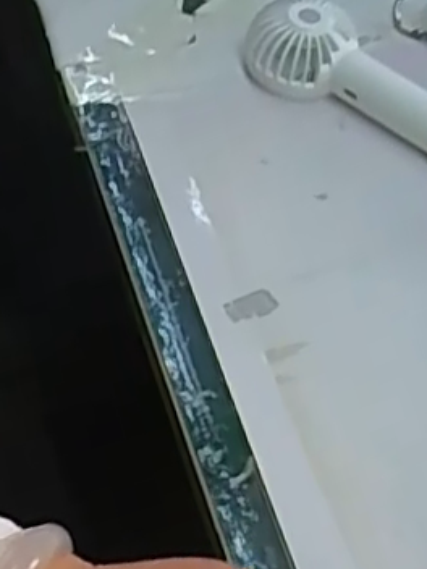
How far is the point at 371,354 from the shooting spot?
399mm

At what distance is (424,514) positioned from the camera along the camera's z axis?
362 mm

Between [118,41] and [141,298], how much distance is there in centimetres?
17.2

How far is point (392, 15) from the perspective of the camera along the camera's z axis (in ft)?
1.753

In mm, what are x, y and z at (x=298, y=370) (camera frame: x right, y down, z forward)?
(36, 37, 391)

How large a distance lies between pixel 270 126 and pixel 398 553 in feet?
0.744

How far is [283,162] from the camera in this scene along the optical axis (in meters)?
0.458

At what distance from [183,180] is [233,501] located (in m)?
0.167

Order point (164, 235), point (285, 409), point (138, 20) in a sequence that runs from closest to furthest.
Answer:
point (285, 409), point (164, 235), point (138, 20)

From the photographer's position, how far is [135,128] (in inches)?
18.40

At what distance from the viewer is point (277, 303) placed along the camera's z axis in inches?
16.22

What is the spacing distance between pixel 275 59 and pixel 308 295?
0.464 feet

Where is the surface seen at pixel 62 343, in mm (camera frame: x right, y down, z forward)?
(-160, 62, 950)

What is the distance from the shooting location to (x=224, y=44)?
51.3 centimetres

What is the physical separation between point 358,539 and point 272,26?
27.5 centimetres

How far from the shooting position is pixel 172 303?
405 mm

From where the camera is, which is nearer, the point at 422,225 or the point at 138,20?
the point at 422,225

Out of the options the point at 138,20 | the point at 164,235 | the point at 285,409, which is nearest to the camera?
the point at 285,409

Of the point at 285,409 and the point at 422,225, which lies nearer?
the point at 285,409

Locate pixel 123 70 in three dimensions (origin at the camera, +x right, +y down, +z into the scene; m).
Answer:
(-0.049, -0.116, 0.494)

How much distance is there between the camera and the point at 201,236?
431 millimetres

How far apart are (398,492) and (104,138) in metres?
0.226
